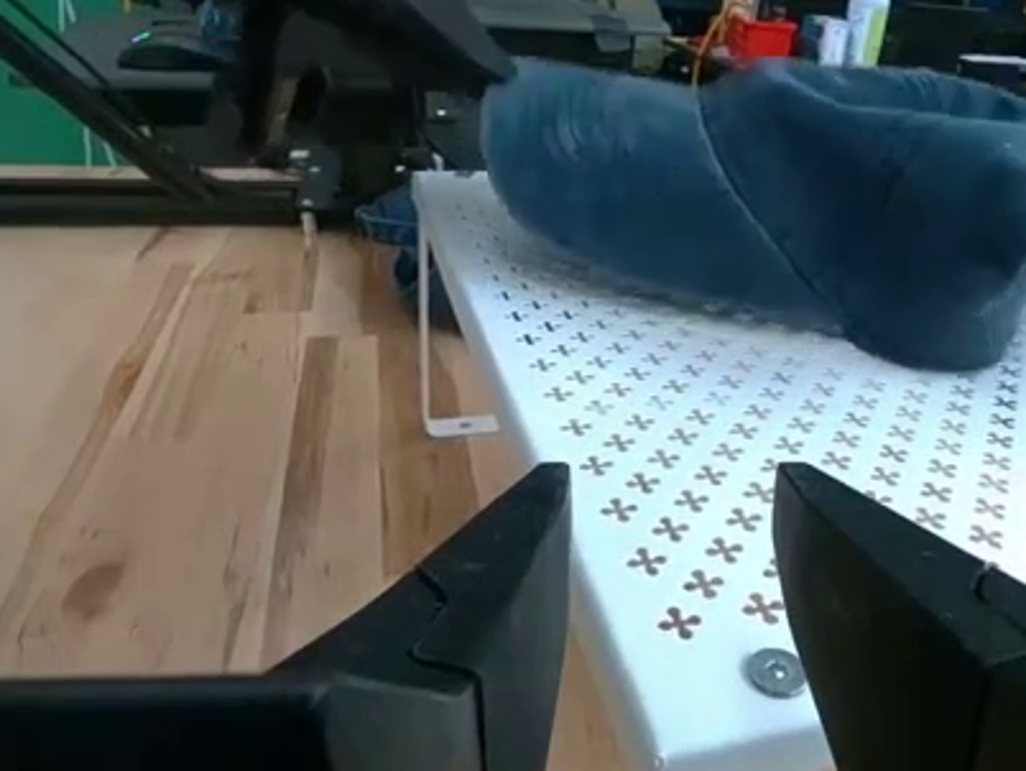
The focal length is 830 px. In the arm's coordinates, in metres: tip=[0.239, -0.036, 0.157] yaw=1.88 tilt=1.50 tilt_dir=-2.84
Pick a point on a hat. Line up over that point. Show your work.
Hat: at (846, 174)
Going straight down, the gripper lands at: (661, 671)
Error right in the picture ≈ 0.059 m
Error up in the picture ≈ 0.148 m
Picture right, in the arm's axes = (cos(yaw), sin(yaw)) = (cos(1.88), sin(1.88)) = (-0.304, 0.953)
Picture up, in the arm's axes = (-sin(yaw), cos(yaw)) = (-0.953, -0.304)
Move = error right × picture right + error up × picture up = 0.059 × (-0.304, 0.953) + 0.148 × (-0.953, -0.304) = (-0.159, 0.011) m
New position = tip + move = (0.239, -0.036) + (-0.159, 0.011) = (0.080, -0.025) m
Length of the move = √((-0.159)² + 0.011²) = 0.159 m
Lined up already (within 0.02 m)? 0.159 ≥ 0.02, so no
